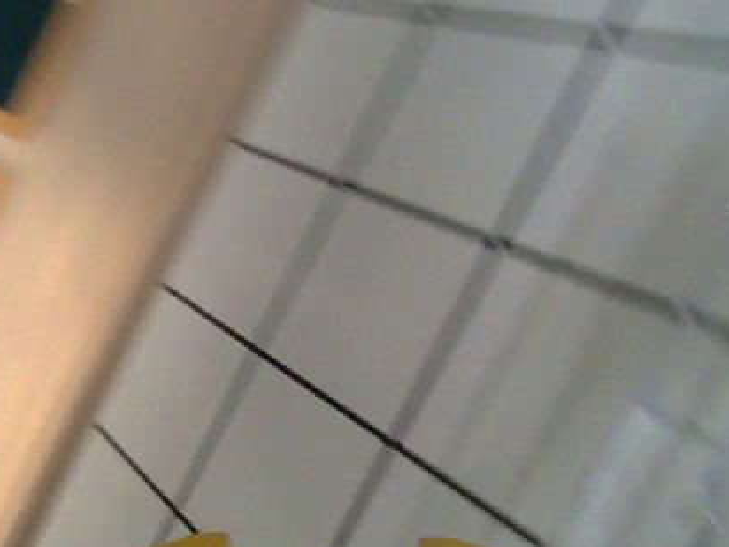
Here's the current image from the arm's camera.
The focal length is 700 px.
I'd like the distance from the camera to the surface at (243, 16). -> approx. 45.2 cm
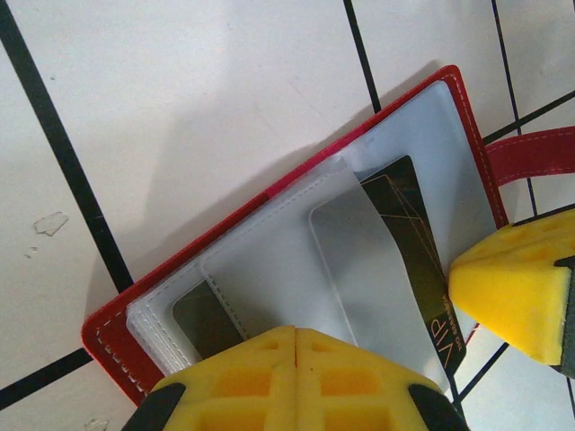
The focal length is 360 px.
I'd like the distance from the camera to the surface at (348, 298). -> approx. 10.7 cm
